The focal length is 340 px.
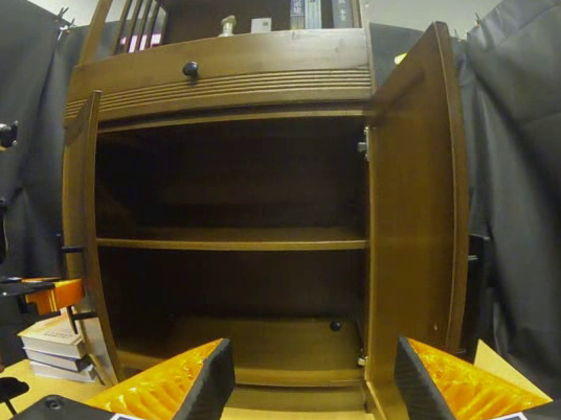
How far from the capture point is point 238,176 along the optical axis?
2.682 ft

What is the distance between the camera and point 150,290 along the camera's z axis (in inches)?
32.43

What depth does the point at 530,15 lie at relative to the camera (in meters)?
0.67

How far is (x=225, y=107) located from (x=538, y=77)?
0.91m

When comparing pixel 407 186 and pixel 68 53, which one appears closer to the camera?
pixel 407 186

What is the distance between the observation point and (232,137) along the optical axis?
0.65 metres

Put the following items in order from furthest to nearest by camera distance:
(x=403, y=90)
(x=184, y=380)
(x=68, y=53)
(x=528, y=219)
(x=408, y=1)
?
(x=408, y=1), (x=68, y=53), (x=528, y=219), (x=403, y=90), (x=184, y=380)

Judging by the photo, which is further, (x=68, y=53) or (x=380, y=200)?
(x=68, y=53)

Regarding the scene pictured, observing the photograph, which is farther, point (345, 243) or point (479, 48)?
point (479, 48)

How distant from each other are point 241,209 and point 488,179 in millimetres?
841

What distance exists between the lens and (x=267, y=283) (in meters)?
0.87

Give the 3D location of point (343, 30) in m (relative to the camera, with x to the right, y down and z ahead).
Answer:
(0.095, -0.329, 0.464)

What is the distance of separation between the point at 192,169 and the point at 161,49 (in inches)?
14.94

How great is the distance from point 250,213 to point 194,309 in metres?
0.36

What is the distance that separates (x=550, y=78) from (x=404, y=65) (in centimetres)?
79.0

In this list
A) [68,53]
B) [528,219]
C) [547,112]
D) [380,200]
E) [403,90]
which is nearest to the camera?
[403,90]

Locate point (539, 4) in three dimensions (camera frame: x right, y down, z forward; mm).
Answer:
(777, -731, 605)

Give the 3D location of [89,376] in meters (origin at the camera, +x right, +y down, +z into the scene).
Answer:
(-0.448, 0.428, 0.585)

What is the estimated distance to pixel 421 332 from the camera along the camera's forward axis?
261 mm

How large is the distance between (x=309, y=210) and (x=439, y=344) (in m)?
0.61

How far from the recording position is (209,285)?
0.88 metres

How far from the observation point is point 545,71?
664 mm

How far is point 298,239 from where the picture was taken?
52.2cm
